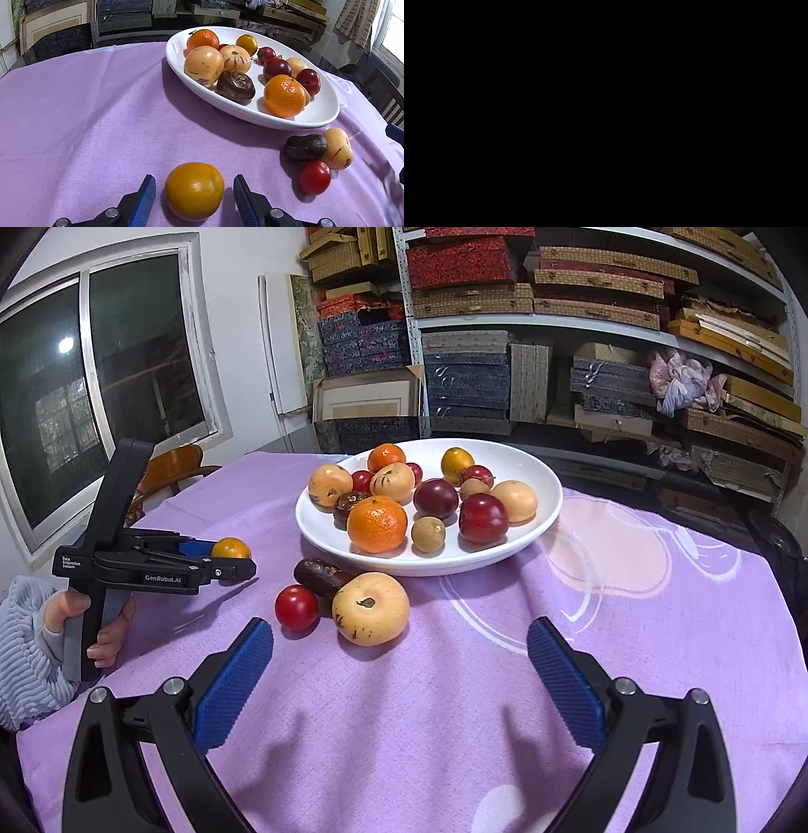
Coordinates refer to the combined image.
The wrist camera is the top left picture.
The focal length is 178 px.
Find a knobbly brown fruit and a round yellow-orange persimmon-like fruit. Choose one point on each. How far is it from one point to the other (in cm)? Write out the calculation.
Knobbly brown fruit: pixel (236, 86), depth ≈ 17.5 cm
Round yellow-orange persimmon-like fruit: pixel (194, 191), depth ≈ 9.7 cm
Difference in the image plane ≈ 9.1 cm
Depth difference = 17.5 − 9.7 = 7.8 cm
Distance = √(difference in the image plane² + depth difference²) = √(9.1² + 7.8²) = 12.0 cm
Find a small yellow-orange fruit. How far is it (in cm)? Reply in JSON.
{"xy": [246, 44], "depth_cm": 25.4}
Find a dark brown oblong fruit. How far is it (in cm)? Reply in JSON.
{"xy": [305, 147], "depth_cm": 12.9}
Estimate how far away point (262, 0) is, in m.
0.926
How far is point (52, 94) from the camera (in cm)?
18.2
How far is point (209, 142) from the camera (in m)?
0.160
